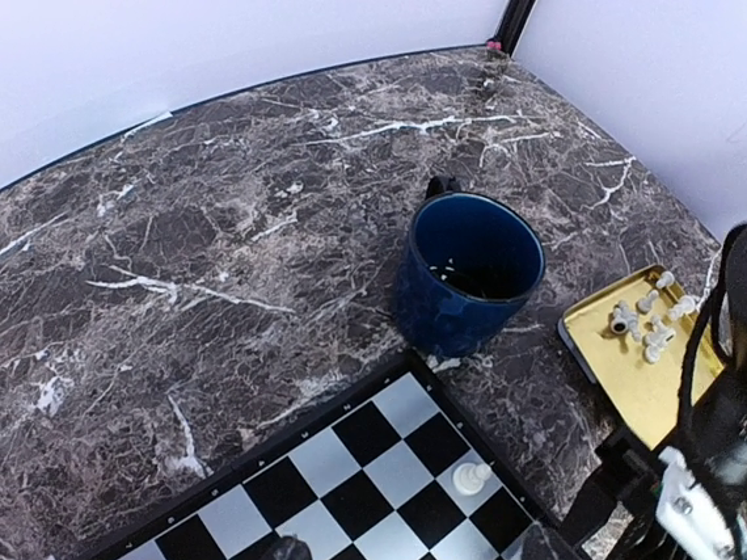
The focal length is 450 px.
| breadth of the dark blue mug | 3in. |
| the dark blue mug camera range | 14in. |
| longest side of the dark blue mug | 5in. |
